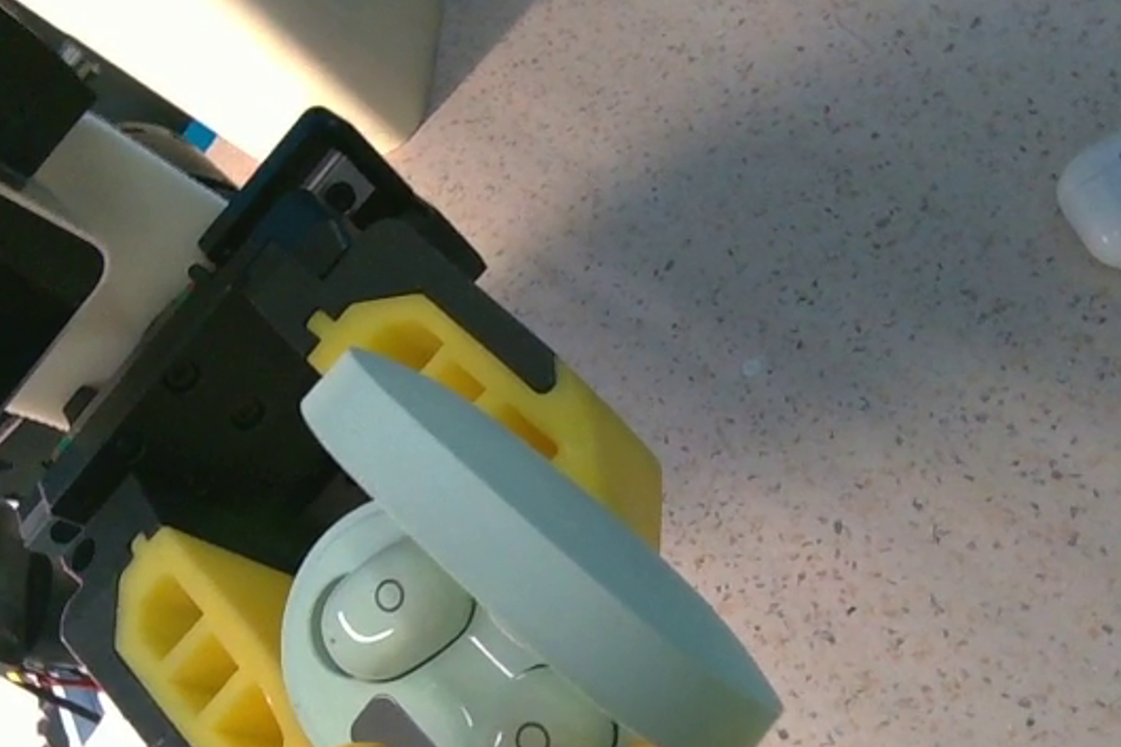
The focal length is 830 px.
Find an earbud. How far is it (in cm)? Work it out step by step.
Position in the image: (396, 612)
Edges: (358, 570), (424, 658)
Span in the image = √((424 - 358)² + (658 - 570)²) = 110 px
True span ≈ 1.4 cm
Depth = focal length × true span / span in the image = 830 × 1.4 / 110 = 10.6 cm
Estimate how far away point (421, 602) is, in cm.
10.3
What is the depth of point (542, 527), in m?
0.07
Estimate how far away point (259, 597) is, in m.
0.13
